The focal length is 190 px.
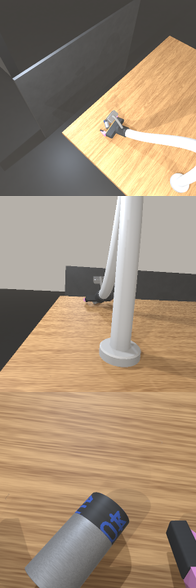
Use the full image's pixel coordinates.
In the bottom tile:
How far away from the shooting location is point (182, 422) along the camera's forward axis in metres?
0.15

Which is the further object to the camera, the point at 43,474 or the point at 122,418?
the point at 122,418

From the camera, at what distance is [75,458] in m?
0.13

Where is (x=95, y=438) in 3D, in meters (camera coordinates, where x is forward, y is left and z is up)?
(0.143, 0.002, 0.039)

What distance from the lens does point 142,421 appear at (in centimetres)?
15.2

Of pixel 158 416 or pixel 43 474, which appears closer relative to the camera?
pixel 43 474

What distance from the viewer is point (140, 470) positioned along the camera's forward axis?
0.433ft

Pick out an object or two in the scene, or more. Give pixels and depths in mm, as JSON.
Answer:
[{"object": "battery", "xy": [78, 544], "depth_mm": 84}]

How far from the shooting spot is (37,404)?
15.6cm

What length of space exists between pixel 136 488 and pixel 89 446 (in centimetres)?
4.6

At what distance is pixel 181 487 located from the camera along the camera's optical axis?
0.418 ft

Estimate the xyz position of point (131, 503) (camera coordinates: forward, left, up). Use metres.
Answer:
(0.121, -0.022, -0.009)

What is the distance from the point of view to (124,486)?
4.98 inches

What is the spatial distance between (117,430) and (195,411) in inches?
2.79

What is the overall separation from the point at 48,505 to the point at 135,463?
0.07m

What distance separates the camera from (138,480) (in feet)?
0.42

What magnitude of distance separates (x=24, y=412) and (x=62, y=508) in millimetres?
90
